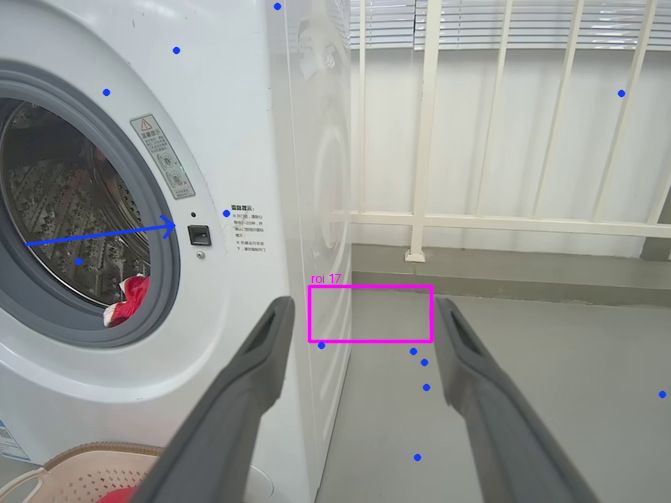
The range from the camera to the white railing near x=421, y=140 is 46.5 inches.
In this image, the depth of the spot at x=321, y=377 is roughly 21.1 inches.
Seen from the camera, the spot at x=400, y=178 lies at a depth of 52.3 inches.
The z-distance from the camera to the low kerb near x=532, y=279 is 45.7 inches.
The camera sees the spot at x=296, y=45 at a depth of 13.2 inches.
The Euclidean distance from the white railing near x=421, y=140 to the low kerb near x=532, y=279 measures 24.4 inches.
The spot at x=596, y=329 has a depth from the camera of 38.8 inches.
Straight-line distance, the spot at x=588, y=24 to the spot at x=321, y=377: 50.9 inches.
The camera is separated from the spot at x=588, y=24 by 40.4 inches.
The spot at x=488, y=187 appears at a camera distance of 50.7 inches.
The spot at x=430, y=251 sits 55.8 inches from the camera.
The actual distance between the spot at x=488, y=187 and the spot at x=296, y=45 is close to 44.5 inches.
